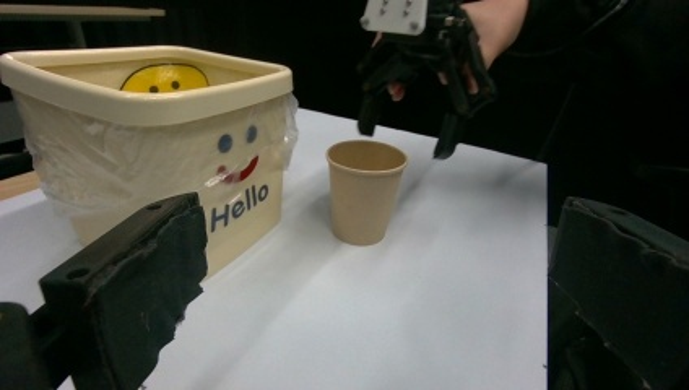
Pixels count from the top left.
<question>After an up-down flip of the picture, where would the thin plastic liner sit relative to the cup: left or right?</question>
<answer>Left</answer>
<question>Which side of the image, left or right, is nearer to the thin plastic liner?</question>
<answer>Left</answer>
